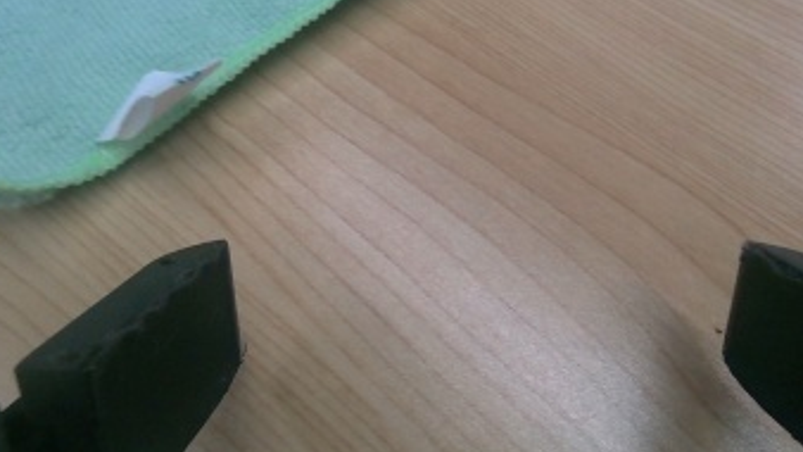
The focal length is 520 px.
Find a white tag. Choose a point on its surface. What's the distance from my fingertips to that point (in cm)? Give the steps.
Where the fingertips would meet: at (474, 258), depth ≈ 11.2 cm
White tag: at (150, 96), depth ≈ 12.1 cm
Forward = object depth - fingertip depth = 12.1 - 11.2 = 0.9 cm
Right of the fingertips ≈ -7.5 cm
Down from the fingertips ≈ -3.7 cm
Total distance = √(forward² + right² + down²) = √(0.9² + (-7.5)² + (-3.7)²) = 8.4 cm
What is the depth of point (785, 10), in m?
0.15
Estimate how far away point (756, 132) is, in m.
0.13
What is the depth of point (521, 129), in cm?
13.2
